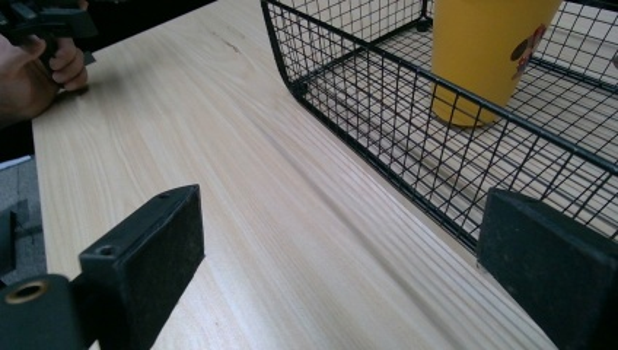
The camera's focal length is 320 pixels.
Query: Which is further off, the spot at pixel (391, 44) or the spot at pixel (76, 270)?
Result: the spot at pixel (391, 44)
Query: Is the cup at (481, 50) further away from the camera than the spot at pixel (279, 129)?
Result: no
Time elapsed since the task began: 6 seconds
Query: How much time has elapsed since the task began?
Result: 6 seconds have elapsed since the task began.
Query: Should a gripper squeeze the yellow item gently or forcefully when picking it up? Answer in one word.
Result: Gently
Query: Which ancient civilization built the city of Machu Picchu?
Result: The Inca
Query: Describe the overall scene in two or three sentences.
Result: A black wire mesh basket sits on a pale wood-grain tabletop, with a yellow cup inside it. Dark gripper jaws show at the lower left and right edges. At the upper left, a hand is holding a black object.
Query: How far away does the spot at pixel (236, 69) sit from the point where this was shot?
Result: 397 millimeters
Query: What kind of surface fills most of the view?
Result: A light wood-grain tabletop
